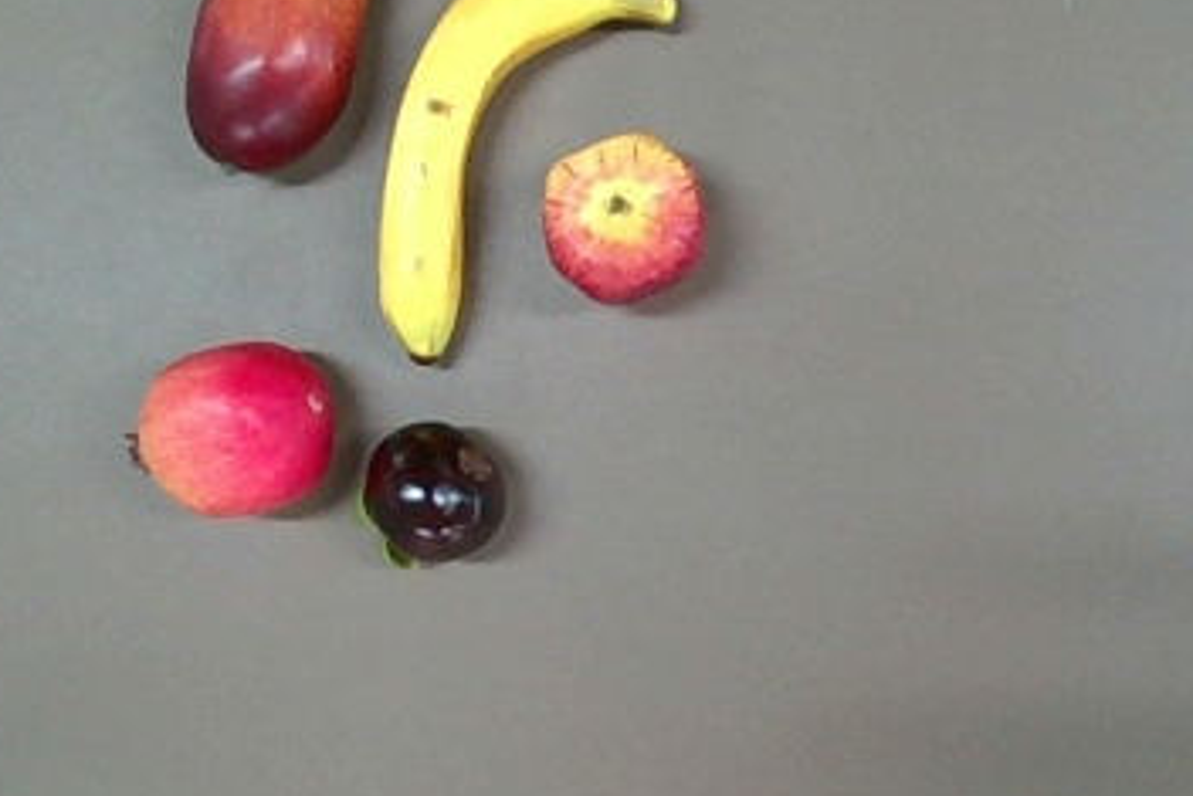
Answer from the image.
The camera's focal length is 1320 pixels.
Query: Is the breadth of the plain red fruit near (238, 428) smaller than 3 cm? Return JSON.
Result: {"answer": false}
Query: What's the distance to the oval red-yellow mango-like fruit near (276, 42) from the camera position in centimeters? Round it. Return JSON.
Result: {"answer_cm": 53}
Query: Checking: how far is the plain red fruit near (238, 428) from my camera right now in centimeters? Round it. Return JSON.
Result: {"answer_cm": 54}
